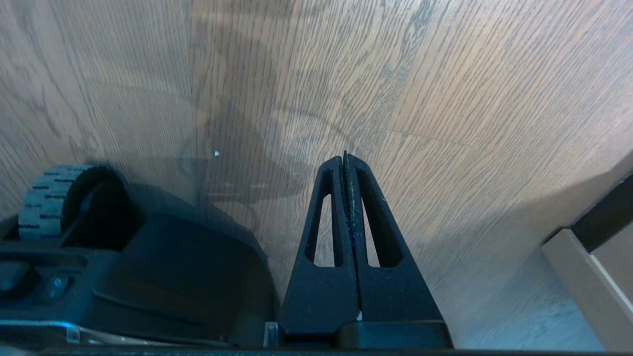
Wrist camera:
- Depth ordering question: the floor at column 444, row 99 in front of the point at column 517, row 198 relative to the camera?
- Yes
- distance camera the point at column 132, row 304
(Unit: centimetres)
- ~31.2 cm
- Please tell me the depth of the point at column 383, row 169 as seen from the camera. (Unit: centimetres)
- ~46.8 cm
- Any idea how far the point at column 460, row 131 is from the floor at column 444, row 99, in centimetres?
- ~5.5 cm
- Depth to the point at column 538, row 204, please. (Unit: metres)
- ~0.499 m
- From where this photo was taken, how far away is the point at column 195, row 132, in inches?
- ~17.2 in
